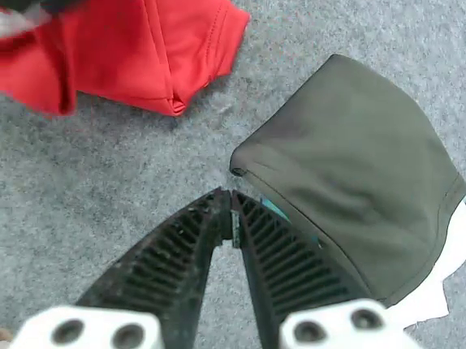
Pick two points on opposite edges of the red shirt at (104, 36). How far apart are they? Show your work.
True size ≈ 14.6 cm
Edges: (16, 36), (241, 38)
Size in pixels = √((241 − 16)² + (38 − 36)²) = 225 px
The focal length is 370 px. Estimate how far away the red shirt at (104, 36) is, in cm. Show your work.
Depth = focal length × true size ÷ size in pixels = 370 × 14.6 ÷ 225 = 24.0 cm
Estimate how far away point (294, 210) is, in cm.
23.9
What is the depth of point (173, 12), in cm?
26.5
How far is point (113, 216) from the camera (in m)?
0.269
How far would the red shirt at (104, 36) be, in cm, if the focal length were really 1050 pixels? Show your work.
Depth = focal length × true size ÷ size in pixels = 1050 × 14.6 ÷ 225 = 68.1 cm
